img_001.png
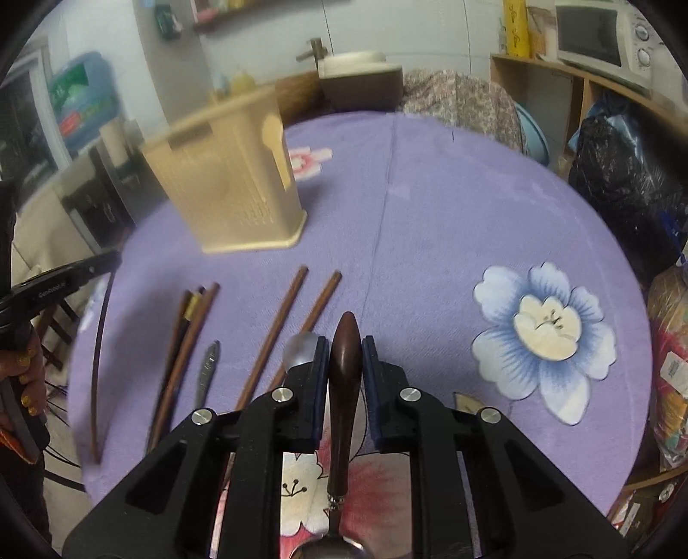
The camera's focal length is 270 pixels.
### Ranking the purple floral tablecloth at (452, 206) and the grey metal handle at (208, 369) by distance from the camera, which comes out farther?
the purple floral tablecloth

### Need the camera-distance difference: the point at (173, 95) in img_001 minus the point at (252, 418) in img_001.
~0.623m

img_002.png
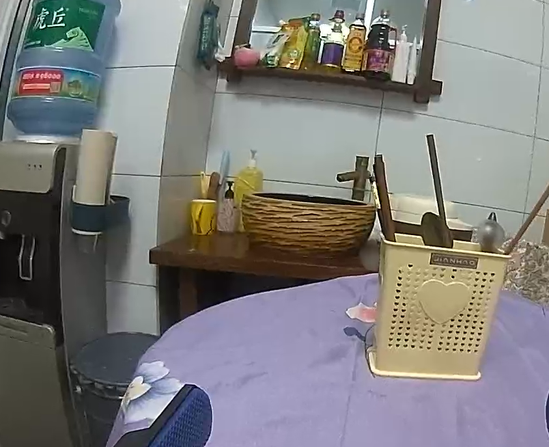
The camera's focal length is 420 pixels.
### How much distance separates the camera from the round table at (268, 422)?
~0.341m

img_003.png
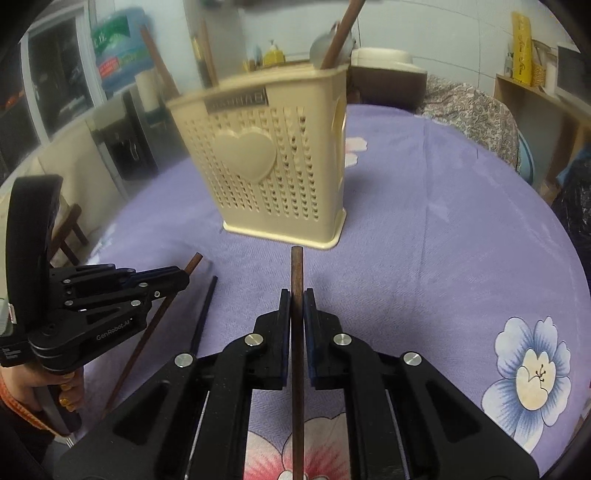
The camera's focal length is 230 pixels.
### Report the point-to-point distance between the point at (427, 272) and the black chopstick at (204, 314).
~0.204m

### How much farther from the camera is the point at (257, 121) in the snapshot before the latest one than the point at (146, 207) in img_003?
1.135m

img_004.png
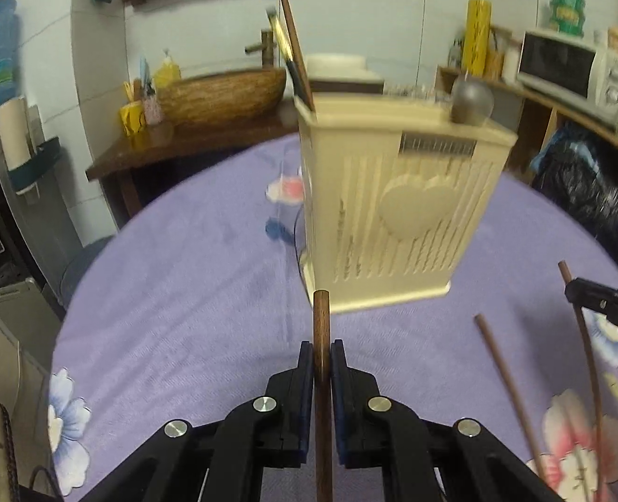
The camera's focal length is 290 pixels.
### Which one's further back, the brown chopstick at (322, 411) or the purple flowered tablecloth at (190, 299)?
the purple flowered tablecloth

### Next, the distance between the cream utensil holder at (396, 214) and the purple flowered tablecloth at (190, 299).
~0.186m

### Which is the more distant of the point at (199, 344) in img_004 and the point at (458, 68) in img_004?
the point at (458, 68) in img_004

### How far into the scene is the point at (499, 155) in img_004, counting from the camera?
~0.156m

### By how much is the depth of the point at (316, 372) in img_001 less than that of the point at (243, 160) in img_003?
0.077m

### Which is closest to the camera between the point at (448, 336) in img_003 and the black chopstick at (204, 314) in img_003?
the point at (448, 336) in img_003

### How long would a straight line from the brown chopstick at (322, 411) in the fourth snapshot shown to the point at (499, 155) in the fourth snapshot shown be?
~0.187m

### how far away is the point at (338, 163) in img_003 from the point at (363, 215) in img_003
~0.087m

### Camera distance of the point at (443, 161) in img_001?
~0.342m

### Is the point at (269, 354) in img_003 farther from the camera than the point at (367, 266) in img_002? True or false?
false

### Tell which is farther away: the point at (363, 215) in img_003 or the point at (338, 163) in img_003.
the point at (363, 215) in img_003

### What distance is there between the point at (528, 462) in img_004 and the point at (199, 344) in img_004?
~0.271m

